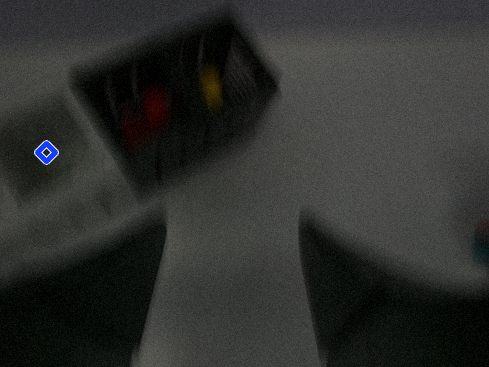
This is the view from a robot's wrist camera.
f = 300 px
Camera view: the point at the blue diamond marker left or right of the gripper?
Left
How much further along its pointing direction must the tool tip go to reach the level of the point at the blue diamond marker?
~16.0 cm
